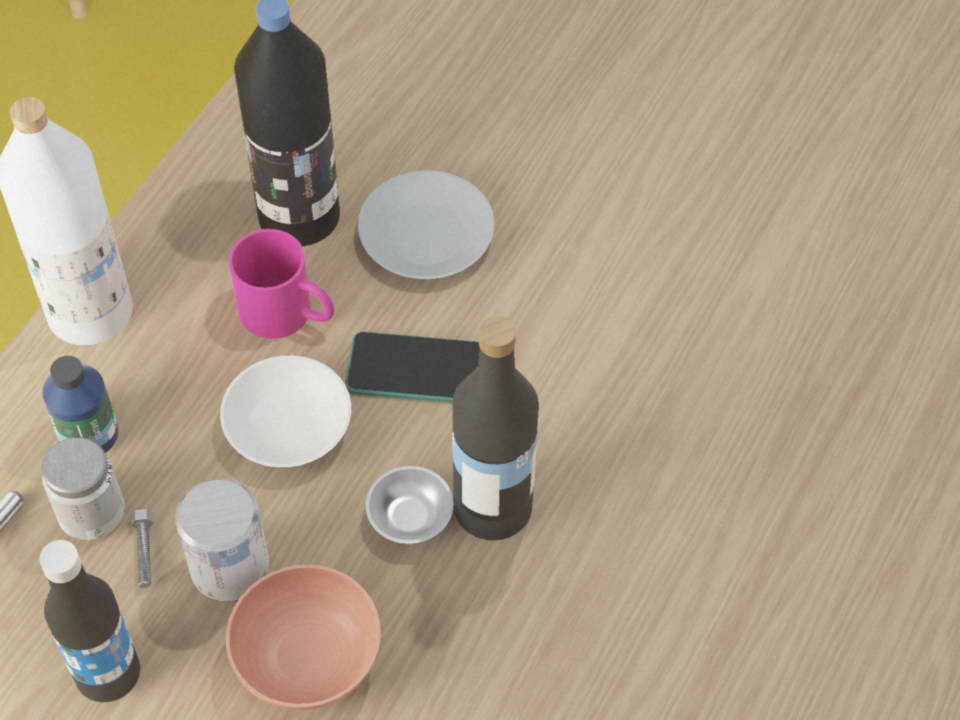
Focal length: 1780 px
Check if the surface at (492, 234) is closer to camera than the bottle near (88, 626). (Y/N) N
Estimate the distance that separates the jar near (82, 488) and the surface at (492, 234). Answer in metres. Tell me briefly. Approximately 0.5 m.
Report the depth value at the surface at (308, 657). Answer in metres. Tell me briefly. 1.6 m, roughly.
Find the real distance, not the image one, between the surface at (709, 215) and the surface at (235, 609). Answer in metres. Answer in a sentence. The distance is about 0.7 m.
